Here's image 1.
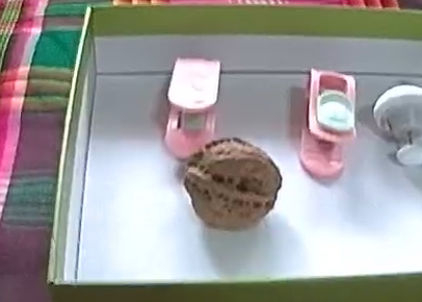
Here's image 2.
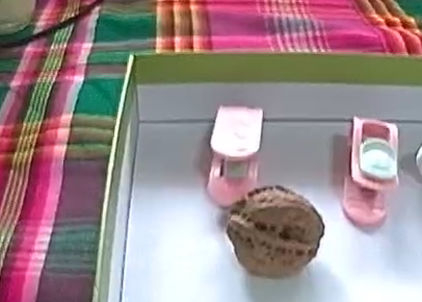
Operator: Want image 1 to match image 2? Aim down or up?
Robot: up
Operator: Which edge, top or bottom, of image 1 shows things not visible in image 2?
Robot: bottom
